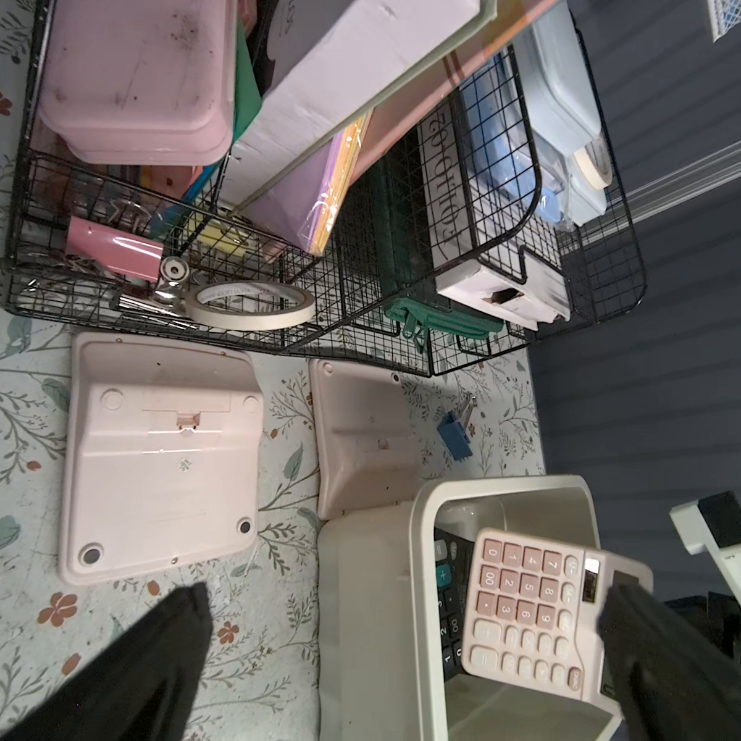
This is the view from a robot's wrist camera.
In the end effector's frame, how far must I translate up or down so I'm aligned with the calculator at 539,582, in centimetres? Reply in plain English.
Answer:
The gripper's vertical error to the calculator at 539,582, expressed in its own frame, is 19.9 centimetres down.
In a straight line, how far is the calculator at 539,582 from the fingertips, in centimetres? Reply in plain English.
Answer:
Right now, the calculator at 539,582 is 27.7 centimetres from the gripper tips.
